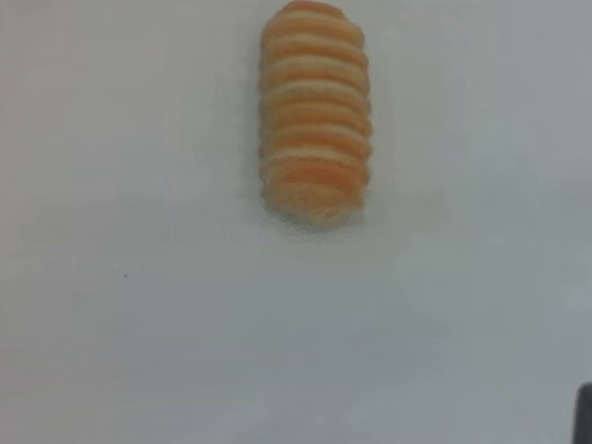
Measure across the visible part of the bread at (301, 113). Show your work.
True size ≈ 5.9 cm
Endpoints: (261, 113), (368, 113)
Size in the image = 368 - 261 = 107 px
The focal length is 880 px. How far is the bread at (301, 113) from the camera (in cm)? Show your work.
Depth = focal length × true size / size in the image = 880 × 5.9 / 107 = 48.5 cm
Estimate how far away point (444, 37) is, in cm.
56.5
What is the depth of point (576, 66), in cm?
55.8
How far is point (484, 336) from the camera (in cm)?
45.9
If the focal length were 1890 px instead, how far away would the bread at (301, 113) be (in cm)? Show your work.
Depth = focal length × true size / size in the image = 1890 × 5.9 / 107 = 104.2 cm
